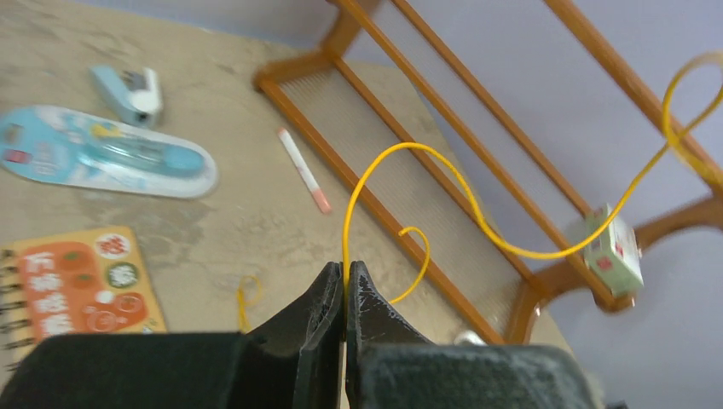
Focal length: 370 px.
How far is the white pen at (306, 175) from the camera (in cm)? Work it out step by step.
Physical size ≈ 12.3 cm
Opposite edges: (280, 128), (327, 212)
Apparent size = √((327 - 280)² + (212 - 128)²) = 96 px
Distance = focal length · physical size / apparent size = 370 · 12.3 / 96 = 47.4 cm
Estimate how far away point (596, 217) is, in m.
0.465
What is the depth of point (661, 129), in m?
0.348
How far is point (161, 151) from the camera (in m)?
0.338
